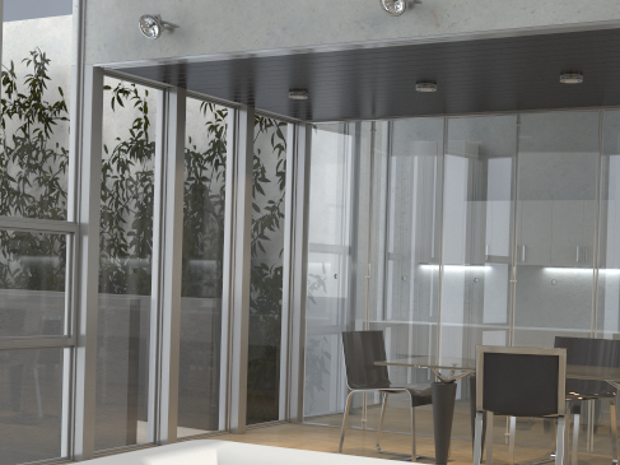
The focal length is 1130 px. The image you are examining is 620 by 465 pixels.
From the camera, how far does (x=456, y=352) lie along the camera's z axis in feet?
30.5

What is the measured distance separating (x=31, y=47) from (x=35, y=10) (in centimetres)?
24

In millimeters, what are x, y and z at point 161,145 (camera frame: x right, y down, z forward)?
(-1113, -645, 8607)

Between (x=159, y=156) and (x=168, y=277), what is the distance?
91 centimetres

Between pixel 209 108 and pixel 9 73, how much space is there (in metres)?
2.10

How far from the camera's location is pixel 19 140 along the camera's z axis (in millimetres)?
7397

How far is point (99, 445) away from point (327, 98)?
313 centimetres

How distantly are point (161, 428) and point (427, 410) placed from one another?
7.52 ft

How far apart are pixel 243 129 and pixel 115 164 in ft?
4.98

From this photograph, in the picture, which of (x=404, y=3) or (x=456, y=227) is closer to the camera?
(x=404, y=3)

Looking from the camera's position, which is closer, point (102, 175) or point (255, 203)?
point (102, 175)

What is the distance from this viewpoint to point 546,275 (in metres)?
8.90

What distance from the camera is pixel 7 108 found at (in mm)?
7310

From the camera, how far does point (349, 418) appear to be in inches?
384

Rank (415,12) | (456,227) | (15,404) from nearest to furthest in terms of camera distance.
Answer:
(415,12) < (15,404) < (456,227)

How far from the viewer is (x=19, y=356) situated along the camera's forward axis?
24.2 feet

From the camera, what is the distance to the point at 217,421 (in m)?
9.21

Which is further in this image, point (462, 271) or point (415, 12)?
point (462, 271)

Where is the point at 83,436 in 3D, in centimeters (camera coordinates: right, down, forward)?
(-154, 139, 771)

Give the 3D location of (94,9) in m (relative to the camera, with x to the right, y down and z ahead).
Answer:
(-1.45, -1.50, 7.83)

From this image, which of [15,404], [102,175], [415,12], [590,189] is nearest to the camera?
[415,12]

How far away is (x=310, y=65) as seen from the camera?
753 centimetres

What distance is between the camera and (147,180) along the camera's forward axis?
27.8 ft
